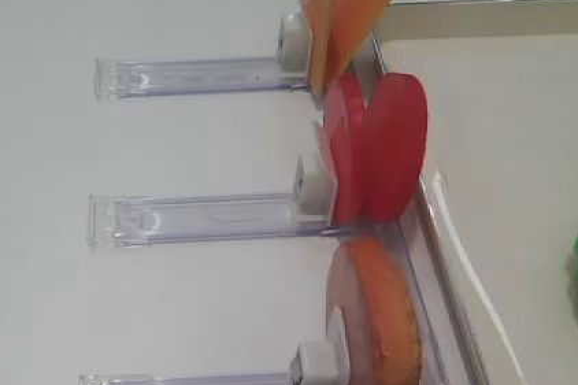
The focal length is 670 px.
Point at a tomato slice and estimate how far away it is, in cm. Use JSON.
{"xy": [395, 121], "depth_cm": 35.7}
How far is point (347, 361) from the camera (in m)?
0.29
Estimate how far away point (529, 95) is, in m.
0.47
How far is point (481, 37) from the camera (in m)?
0.51
